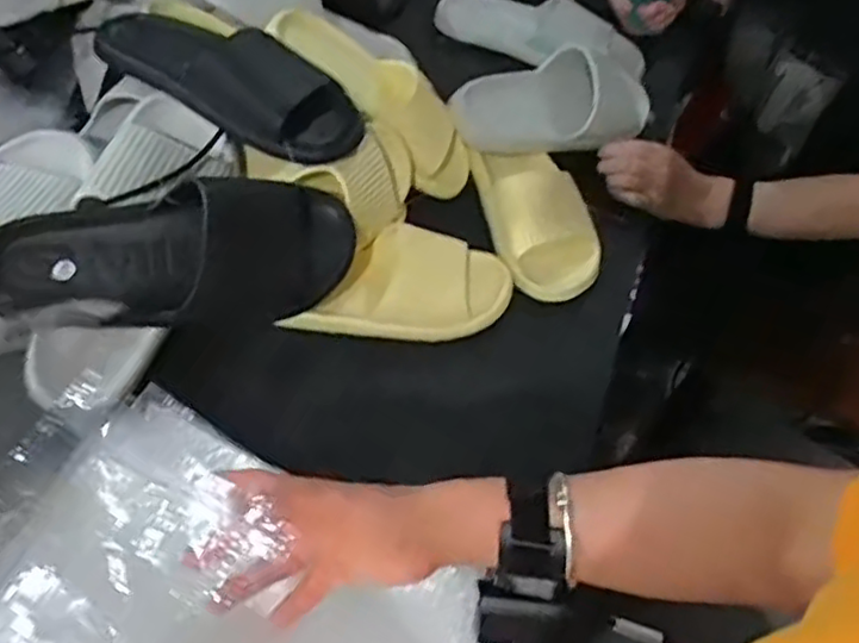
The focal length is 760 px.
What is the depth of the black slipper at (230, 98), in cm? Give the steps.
Edge pixels: (112, 18), (353, 154)
Physical span across the view ≈ 25.4 cm
Apparent span = √((353 - 112)² + (154 - 18)²) = 277 px
Distance from the camera = focal length × physical span / apparent span = 760 × 25.4 / 277 = 69.7 cm
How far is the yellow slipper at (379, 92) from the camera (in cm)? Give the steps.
Edge pixels: (289, 11), (461, 191)
Physical span across the view ≈ 26.2 cm
Apparent span = √((461 - 289)² + (191 - 11)²) = 249 px
Distance from the camera = focal length × physical span / apparent span = 760 × 26.2 / 249 = 80.0 cm
